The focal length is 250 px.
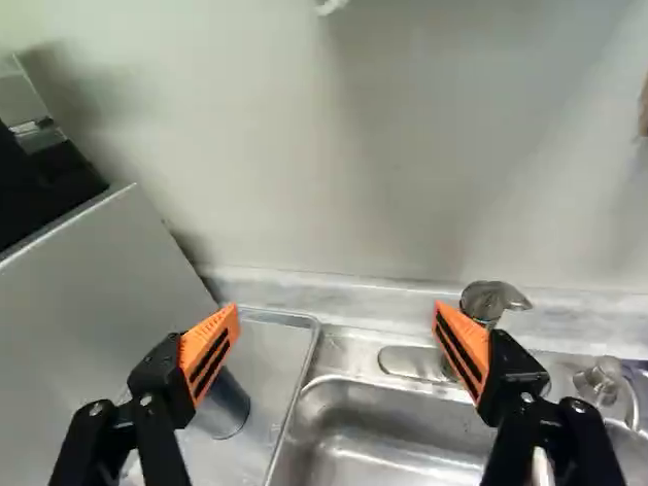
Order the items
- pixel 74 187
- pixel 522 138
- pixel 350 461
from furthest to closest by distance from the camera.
1. pixel 350 461
2. pixel 74 187
3. pixel 522 138

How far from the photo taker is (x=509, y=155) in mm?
289

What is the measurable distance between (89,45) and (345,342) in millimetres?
591

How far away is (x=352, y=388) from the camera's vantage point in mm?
416

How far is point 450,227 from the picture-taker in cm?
36.3

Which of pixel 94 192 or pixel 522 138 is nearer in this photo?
pixel 522 138

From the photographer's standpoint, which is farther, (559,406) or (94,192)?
(94,192)

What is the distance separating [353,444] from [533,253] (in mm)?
486

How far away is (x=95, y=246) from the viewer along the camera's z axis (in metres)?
0.32

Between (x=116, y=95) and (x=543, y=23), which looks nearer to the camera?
(x=543, y=23)

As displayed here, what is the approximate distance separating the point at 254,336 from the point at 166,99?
1.403 feet

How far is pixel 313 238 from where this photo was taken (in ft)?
1.46

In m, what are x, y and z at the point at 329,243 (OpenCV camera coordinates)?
(0.009, 0.002, 0.443)

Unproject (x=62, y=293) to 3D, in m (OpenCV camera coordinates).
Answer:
(-0.303, 0.059, 0.288)

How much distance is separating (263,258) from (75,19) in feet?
1.39

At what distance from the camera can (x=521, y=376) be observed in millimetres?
98

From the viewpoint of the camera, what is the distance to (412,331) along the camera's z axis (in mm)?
464

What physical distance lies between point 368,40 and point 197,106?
24.0cm

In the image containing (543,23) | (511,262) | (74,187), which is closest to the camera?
(543,23)

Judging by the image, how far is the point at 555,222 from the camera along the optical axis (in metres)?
0.32

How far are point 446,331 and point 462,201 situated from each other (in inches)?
9.53

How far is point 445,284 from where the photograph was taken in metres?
0.42

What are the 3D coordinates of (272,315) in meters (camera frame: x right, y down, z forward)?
(-0.109, 0.155, 0.518)
